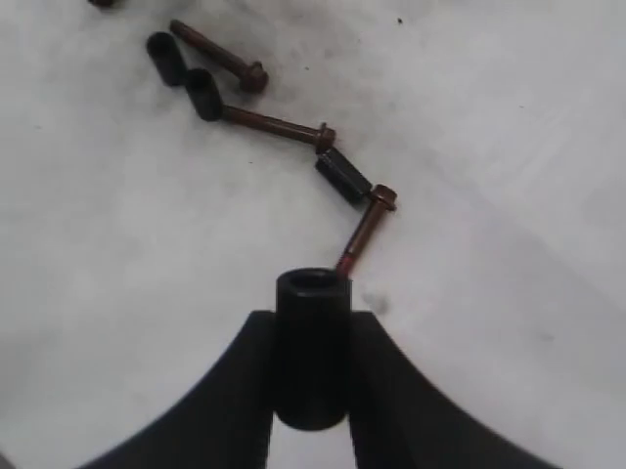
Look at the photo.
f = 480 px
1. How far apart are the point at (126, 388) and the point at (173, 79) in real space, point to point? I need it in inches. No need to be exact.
Around 7 in.
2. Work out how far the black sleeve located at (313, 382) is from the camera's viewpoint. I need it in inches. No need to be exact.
That's 4 in.
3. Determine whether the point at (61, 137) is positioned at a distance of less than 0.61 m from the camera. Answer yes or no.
yes
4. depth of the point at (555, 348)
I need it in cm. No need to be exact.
It's roughly 28 cm from the lens.
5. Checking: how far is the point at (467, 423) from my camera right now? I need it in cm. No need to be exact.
It's 7 cm away.
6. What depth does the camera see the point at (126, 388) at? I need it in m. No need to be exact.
0.27 m from the camera.
